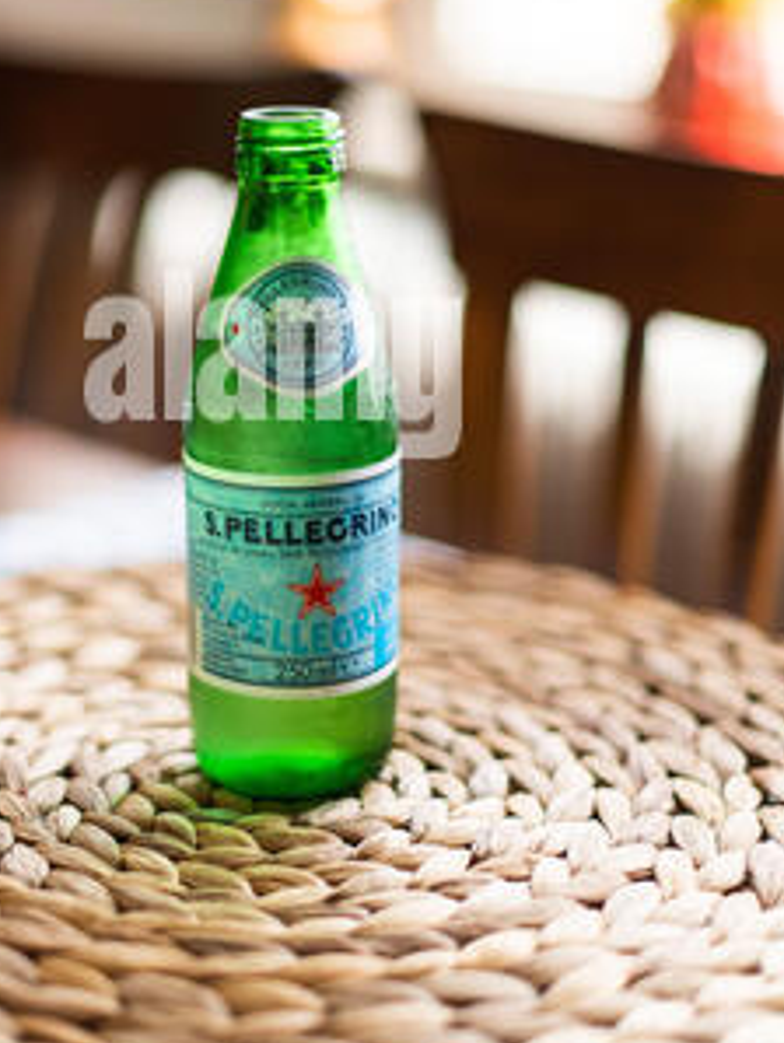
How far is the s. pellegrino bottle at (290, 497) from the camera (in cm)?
66.8
